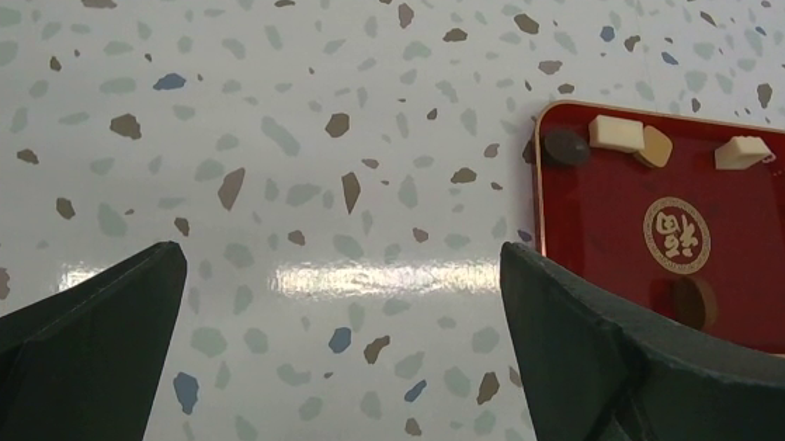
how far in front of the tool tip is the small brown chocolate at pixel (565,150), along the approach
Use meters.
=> approximately 0.174 meters
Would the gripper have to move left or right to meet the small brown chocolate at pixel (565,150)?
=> right
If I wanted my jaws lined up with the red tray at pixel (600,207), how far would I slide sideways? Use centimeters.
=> 17.1 centimeters to the right
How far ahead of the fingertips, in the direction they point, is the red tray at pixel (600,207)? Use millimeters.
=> approximately 151 millimeters
